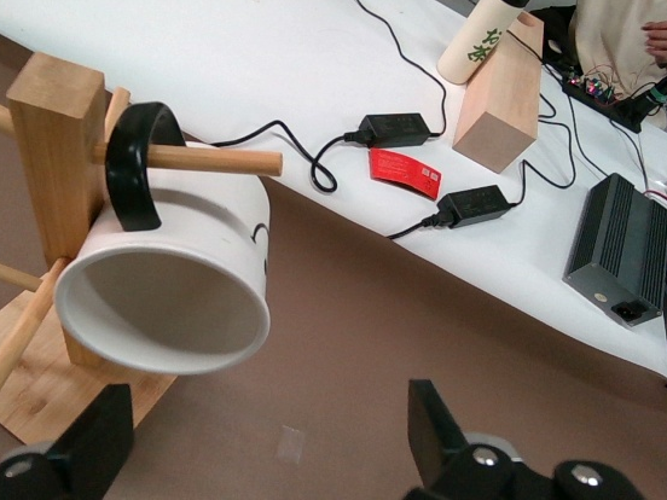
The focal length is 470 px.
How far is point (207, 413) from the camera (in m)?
0.44
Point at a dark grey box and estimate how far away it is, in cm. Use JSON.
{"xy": [619, 249], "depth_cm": 69.0}
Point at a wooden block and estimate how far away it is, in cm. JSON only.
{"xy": [500, 102], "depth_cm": 73.8}
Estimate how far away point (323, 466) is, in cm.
44.6
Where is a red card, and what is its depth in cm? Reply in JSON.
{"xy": [405, 172], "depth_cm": 69.6}
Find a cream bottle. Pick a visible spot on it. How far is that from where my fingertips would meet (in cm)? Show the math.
Where the fingertips would meet: pixel (273, 392), depth: about 16.4 cm
Cream bottle: pixel (489, 22), depth: about 79.4 cm
Ahead = object depth - fingertip depth = 79.4 - 16.4 = 63.0 cm
Right of the fingertips: about 33.0 cm
Down from the fingertips: about -39.2 cm
Straight-line distance = sqrt(ahead^2 + right^2 + down^2) = sqrt(63.0^2 + 33.0^2 + (-39.2)^2) = 81.2 cm
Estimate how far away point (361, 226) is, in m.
0.62
